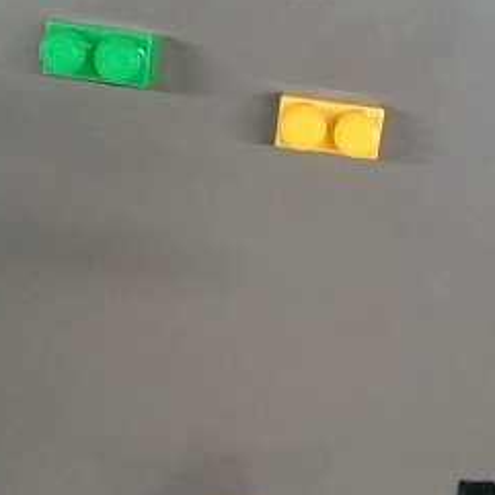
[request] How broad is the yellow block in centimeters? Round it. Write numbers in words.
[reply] Three centimetres.
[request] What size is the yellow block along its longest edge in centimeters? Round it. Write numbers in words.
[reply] Six centimetres.
